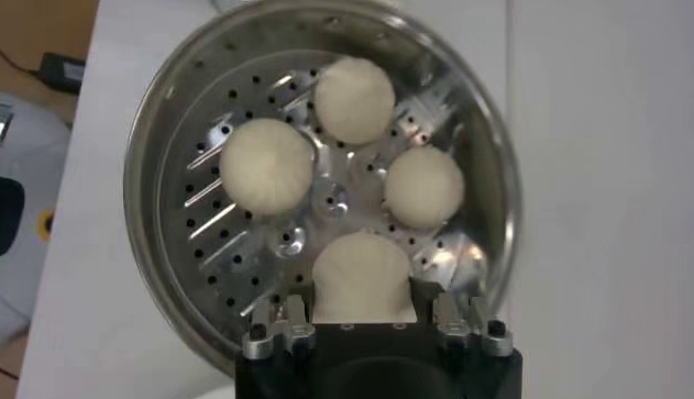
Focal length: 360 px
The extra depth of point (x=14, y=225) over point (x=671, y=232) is 127 mm.
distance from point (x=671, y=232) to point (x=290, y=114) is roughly 731 mm
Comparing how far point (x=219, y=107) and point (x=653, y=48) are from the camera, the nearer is point (x=219, y=107).
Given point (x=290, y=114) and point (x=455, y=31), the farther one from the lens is point (x=455, y=31).
